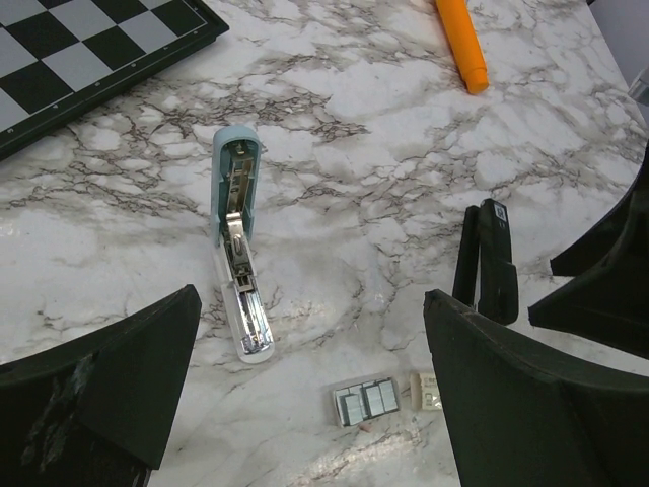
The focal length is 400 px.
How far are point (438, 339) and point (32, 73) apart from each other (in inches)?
13.86

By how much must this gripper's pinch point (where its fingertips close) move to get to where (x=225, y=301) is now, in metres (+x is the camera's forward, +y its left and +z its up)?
(0.163, 0.073, -0.023)

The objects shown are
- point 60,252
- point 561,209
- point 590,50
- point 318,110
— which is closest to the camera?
point 60,252

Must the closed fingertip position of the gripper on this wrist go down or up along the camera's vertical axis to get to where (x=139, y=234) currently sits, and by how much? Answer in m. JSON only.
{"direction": "up", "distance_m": 0.029}

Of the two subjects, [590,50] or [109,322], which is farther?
[590,50]

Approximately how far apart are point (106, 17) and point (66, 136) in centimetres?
11.4

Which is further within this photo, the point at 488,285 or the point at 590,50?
the point at 590,50

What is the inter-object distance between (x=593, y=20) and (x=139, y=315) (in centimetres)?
93.0

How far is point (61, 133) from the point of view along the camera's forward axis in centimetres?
31.4

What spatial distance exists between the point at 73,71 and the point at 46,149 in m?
0.07

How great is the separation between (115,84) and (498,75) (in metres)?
0.49

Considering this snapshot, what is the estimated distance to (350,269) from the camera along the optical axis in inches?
14.51

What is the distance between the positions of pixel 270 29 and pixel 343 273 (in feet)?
0.92

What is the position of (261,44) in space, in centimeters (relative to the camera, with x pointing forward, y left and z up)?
(41.9, 7.0, 21.7)

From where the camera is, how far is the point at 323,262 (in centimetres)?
36.1

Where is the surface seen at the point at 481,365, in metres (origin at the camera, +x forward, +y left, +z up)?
(0.095, -0.037, -0.028)

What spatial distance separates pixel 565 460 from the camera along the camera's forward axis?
0.07m

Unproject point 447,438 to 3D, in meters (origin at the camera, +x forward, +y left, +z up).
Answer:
(0.348, -0.106, -0.168)

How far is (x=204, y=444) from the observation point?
0.919 feet

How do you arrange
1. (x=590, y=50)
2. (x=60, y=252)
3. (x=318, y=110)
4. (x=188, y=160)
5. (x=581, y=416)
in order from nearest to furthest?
(x=581, y=416), (x=60, y=252), (x=188, y=160), (x=318, y=110), (x=590, y=50)

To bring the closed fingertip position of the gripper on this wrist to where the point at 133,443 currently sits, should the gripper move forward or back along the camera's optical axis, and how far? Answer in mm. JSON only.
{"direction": "back", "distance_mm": 50}

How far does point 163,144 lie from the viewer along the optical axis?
0.34m

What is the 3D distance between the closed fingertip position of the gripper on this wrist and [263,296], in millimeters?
188

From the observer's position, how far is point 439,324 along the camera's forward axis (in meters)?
0.13

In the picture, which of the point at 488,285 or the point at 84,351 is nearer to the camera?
the point at 84,351

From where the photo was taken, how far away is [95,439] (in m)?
0.08

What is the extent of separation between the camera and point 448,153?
46.7cm
